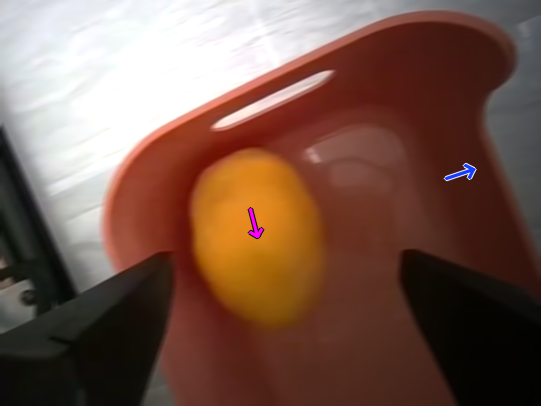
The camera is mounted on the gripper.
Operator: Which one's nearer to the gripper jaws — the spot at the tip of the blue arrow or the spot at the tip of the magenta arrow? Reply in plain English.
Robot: The spot at the tip of the magenta arrow sits closer.
